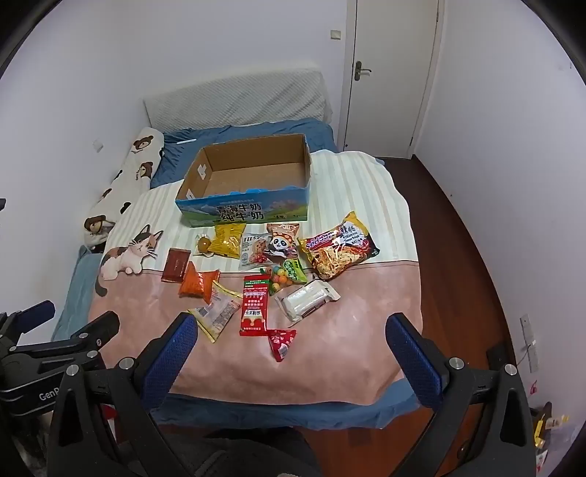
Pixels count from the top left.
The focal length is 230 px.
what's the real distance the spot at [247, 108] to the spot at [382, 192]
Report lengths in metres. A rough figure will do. 1.6 metres.
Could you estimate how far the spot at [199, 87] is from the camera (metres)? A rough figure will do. 1.4 metres.
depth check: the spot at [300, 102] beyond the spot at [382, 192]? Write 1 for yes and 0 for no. 1
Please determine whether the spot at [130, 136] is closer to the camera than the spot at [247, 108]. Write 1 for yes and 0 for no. 1
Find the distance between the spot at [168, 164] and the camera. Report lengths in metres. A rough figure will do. 1.4 metres.
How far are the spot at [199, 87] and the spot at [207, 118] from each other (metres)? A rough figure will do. 0.3 metres.
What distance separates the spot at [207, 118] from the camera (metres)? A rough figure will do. 1.6 metres.
